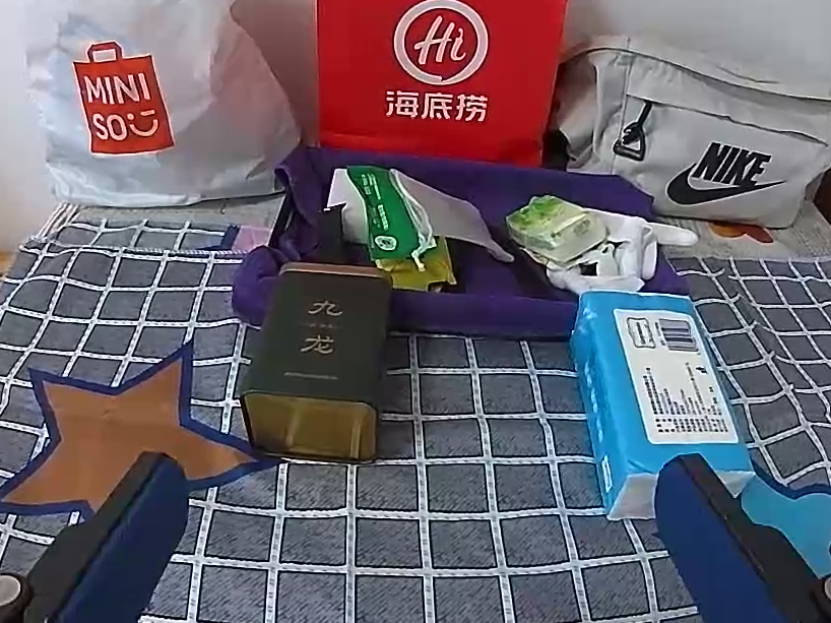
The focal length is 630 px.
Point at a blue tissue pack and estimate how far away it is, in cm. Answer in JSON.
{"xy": [665, 385], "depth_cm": 37.6}
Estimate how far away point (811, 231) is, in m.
0.672
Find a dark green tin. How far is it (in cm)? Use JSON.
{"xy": [320, 365], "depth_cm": 36.0}
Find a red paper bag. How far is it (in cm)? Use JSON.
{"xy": [442, 29], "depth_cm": 53.6}
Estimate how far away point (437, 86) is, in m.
0.573
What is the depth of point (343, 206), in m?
0.536
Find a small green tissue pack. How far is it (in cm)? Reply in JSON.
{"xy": [549, 228], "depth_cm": 52.6}
